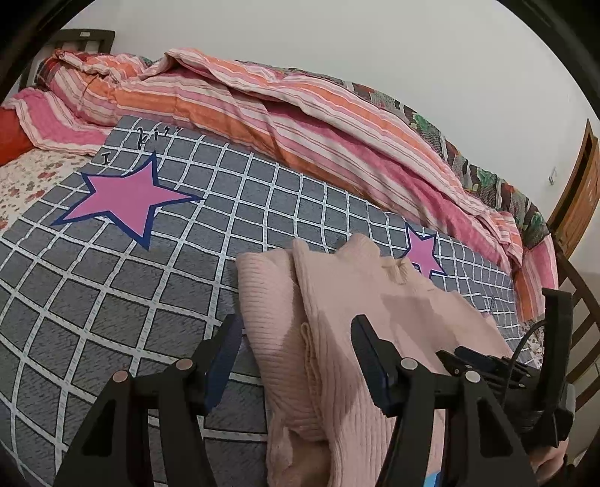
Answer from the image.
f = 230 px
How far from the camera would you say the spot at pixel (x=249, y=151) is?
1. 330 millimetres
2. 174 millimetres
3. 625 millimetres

1

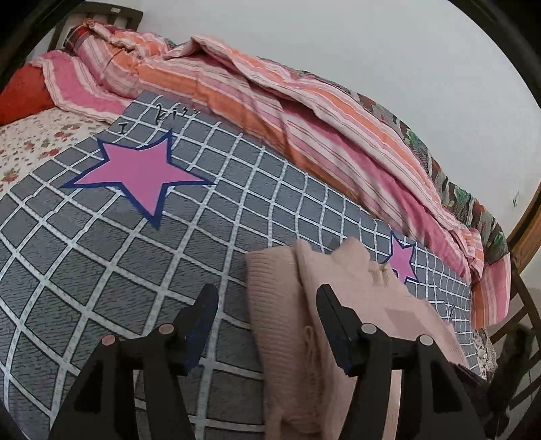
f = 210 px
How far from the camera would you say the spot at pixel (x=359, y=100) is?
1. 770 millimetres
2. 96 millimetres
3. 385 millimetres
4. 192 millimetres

3

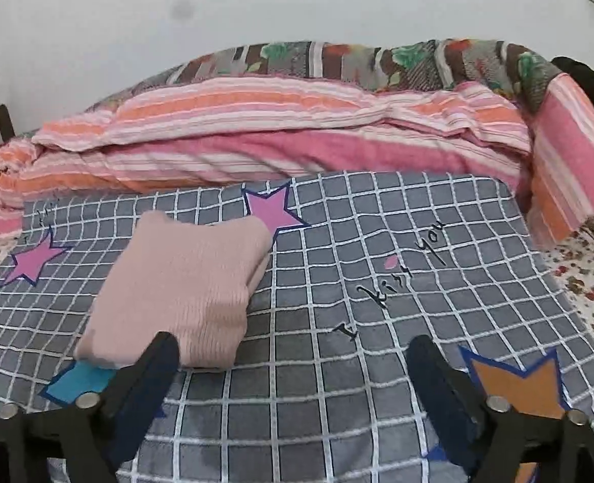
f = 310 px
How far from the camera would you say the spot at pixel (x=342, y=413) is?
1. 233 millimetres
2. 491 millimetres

1

